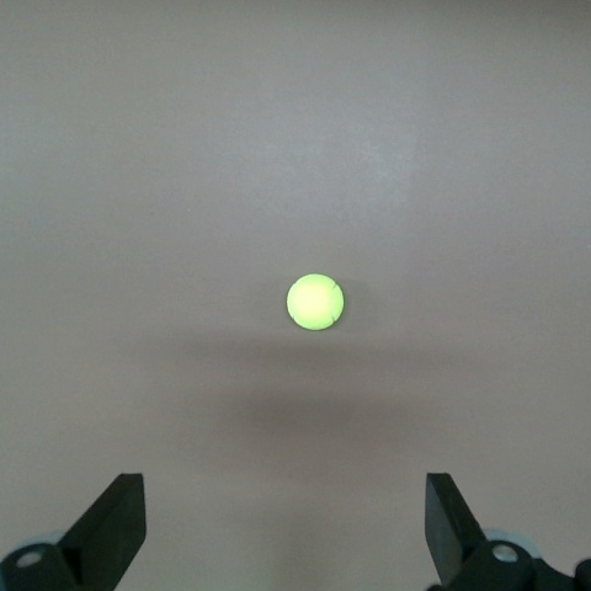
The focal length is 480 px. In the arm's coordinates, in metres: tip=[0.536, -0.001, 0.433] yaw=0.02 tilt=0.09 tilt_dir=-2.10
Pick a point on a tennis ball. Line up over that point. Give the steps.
Tennis ball: at (314, 296)
Where the gripper would land: (323, 299)
Offset right in the image: about -0.010 m
Offset up in the image: about 0.003 m
Image right, in the arm's axes = (cos(yaw), sin(yaw)) = (cos(0.02), sin(0.02)) = (1.000, 0.020)
Image up, in the arm's axes = (-sin(yaw), cos(yaw)) = (-0.020, 1.000)
Move = offset right * image right + offset up * image up = -0.010 * (1.000, 0.020) + 0.003 * (-0.020, 1.000) = (-0.010, 0.003) m
Goal = tip + move = (0.536, -0.001) + (-0.010, 0.003) = (0.526, 0.002) m
Length of the move = sqrt((-0.010)^2 + 0.003^2) = 0.010 m
Lined up already (within 0.02 m)? 0.010 < 0.02, so yes
